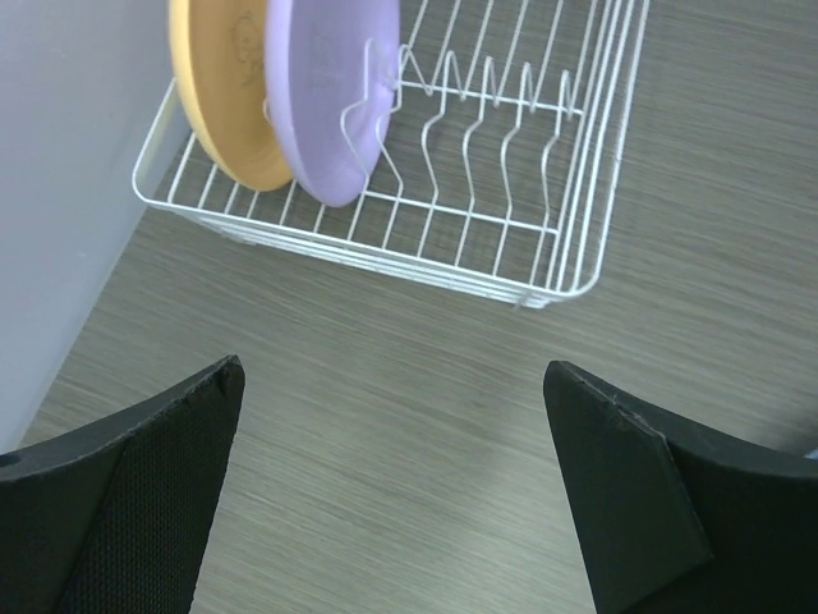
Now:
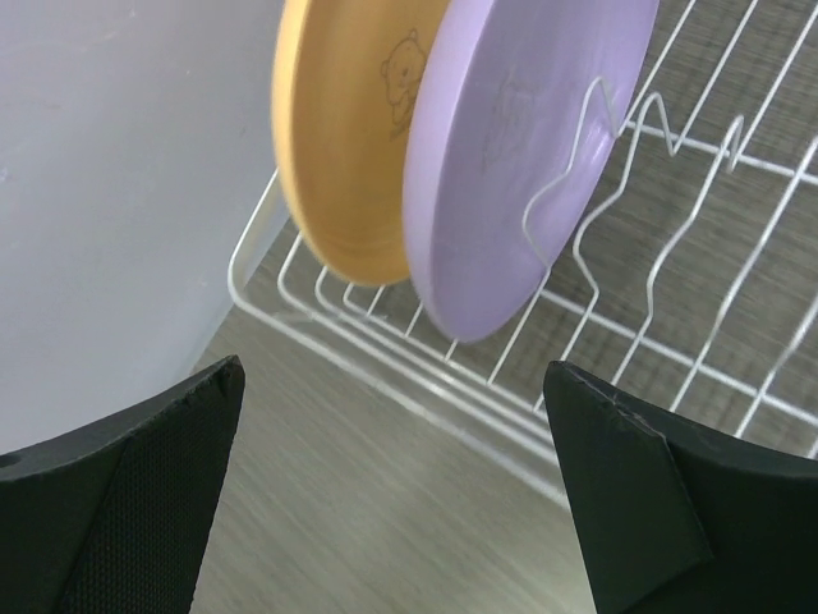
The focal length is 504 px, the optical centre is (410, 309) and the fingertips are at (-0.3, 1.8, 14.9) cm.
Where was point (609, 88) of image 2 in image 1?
[380, 45]
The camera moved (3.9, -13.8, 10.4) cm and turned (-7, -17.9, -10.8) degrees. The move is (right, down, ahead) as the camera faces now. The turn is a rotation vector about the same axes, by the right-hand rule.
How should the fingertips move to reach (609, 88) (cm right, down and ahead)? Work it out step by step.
Match in image 1: (380, 45)
Lens distortion: small
Without the rotation = (380, 45) rotated by (7, 17.9, 10.8) degrees = (608, -40)
Shift in y = -40 - 88 = -128 px
Pixels from centre = -40 - 309 = -349 px
Depth = (focal length * move down - pixels from centre * move ahead) / shift = (504 * (-13.8) - (-349) * 10.4) / (-128) = (-6955.2 - (-3629.6)) / (-128) = -3325.6 / (-128) = 26.0 cm
Right of the camera: about 10.4 cm
Down from the camera: about -11.5 cm
Offset = (right, down, depth) - fingertips = (10.4, -11.5, 26.0) - (-0.3, 1.8, 14.9) = (10.7, -13.3, 11.1) cm
Would the fingertips close on that exact spot? no
